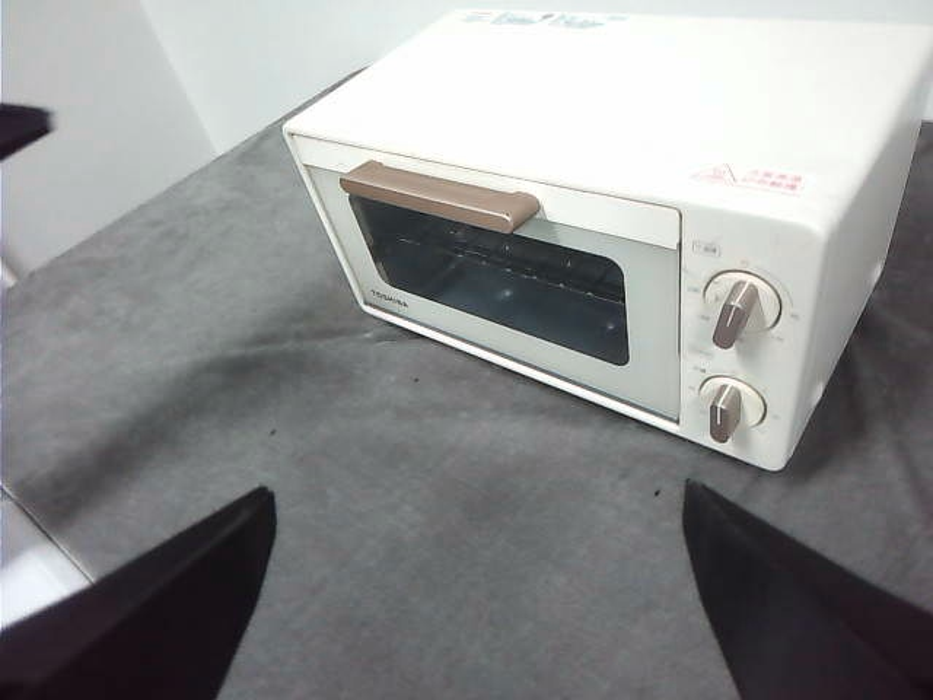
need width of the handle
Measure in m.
about 0.024 m
